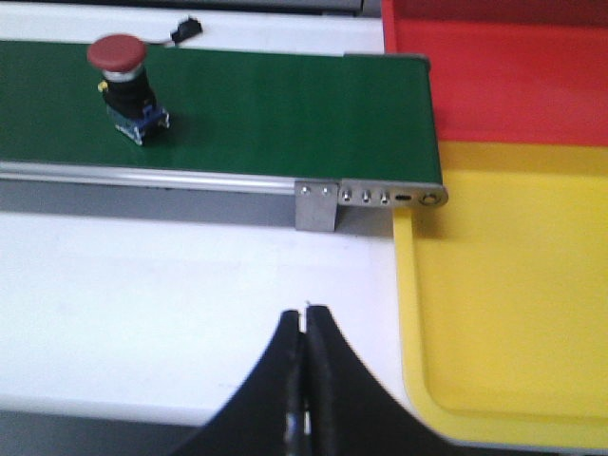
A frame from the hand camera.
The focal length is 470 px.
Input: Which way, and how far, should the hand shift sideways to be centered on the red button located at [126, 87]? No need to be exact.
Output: left: 13 cm
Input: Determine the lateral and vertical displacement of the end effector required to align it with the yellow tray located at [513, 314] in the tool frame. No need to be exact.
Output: right: 15 cm, down: 12 cm
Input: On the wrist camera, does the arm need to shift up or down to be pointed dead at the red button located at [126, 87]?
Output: up
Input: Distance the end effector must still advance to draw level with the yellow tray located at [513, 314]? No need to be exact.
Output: roughly 21 cm
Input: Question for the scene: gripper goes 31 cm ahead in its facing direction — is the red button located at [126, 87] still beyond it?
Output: no
